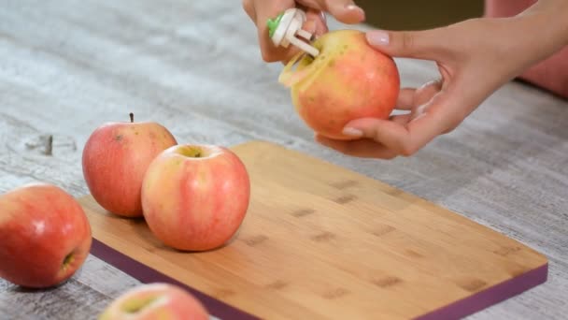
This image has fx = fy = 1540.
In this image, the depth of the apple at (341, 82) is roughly 104.7 cm.
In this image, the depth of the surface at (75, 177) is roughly 123.2 cm.
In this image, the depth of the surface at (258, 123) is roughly 138.3 cm.
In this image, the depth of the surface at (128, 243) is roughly 107.6 cm.
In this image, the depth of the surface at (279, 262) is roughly 105.3 cm.
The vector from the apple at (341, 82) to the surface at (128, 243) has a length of 18.7 cm.
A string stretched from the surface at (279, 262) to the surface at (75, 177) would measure 25.0 cm.
